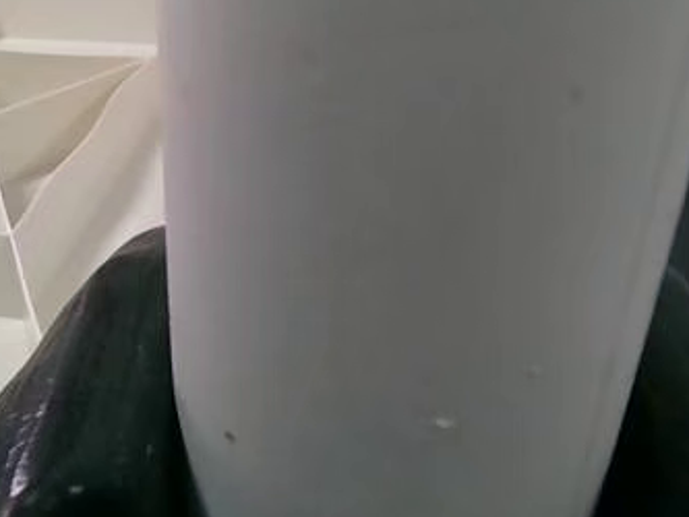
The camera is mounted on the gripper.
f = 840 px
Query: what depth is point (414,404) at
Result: 55 millimetres
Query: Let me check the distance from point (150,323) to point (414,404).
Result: 22 millimetres
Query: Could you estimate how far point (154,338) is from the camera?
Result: 64 millimetres
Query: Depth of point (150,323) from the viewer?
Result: 65 millimetres
